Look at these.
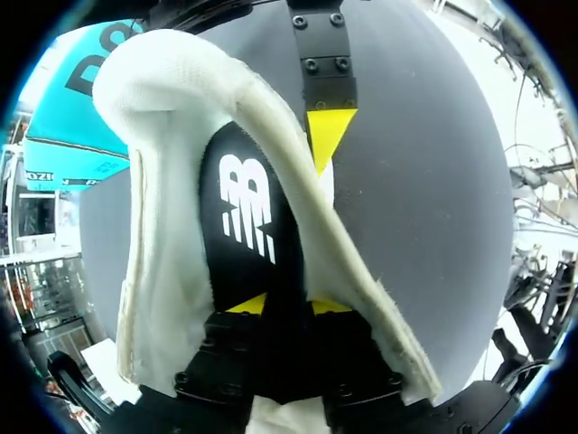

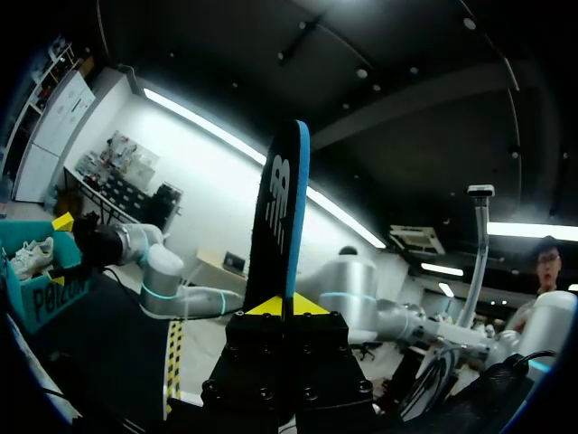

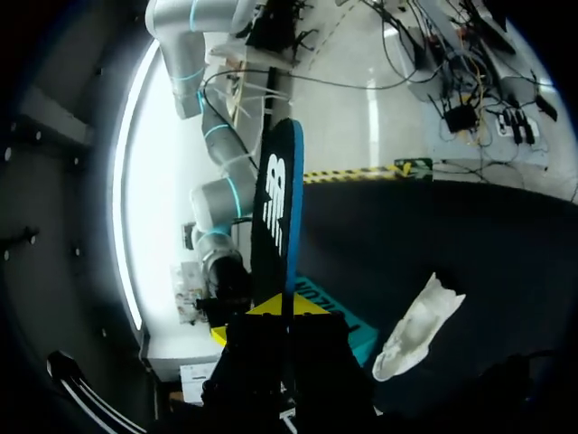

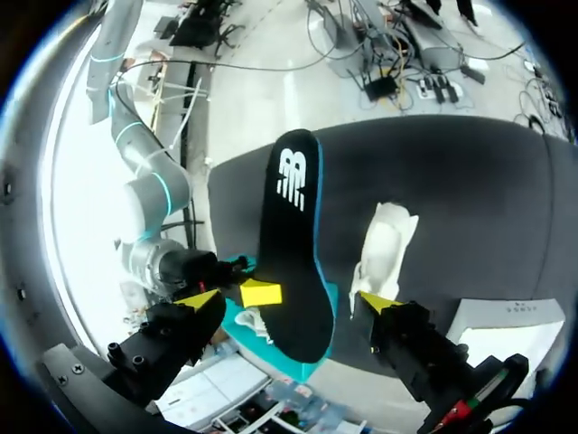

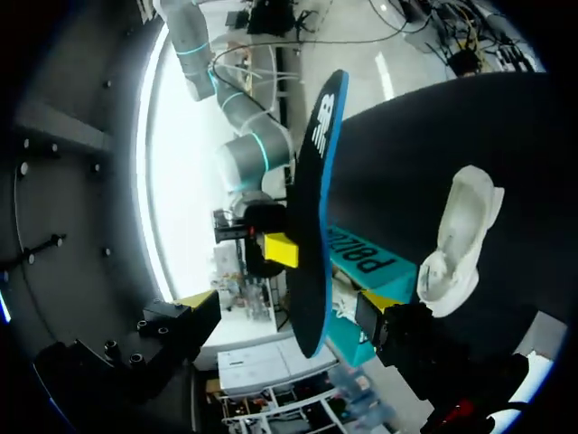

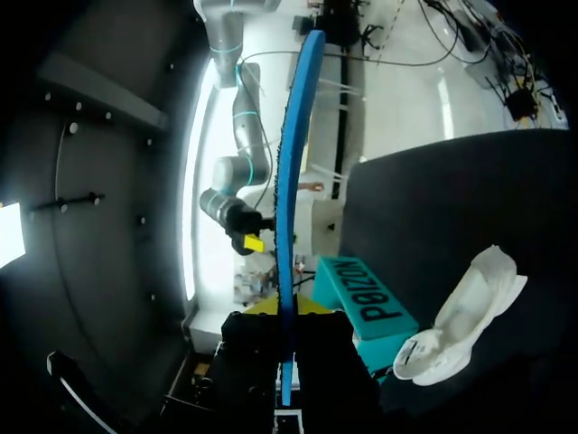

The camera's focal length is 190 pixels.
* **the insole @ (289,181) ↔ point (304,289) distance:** 364.5 centimetres
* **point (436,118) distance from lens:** 95.1 centimetres
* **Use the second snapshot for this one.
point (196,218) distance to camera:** 272.0 centimetres
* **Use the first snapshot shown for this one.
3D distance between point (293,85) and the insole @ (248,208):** 10.8 centimetres
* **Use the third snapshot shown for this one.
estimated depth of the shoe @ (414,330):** 25.1 centimetres
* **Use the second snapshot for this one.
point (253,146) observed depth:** 271.7 centimetres
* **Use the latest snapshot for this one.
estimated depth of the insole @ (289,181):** 7.8 centimetres
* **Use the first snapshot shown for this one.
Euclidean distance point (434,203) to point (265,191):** 12.1 centimetres
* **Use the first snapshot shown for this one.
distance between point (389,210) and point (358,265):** 5.3 centimetres
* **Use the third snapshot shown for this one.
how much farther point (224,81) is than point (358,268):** 188.9 centimetres
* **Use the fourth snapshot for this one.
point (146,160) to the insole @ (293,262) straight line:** 32.8 centimetres
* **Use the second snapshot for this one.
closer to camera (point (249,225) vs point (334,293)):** point (334,293)
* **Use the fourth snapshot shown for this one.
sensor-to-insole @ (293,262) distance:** 17.2 centimetres
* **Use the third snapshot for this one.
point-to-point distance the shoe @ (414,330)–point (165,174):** 316.8 centimetres
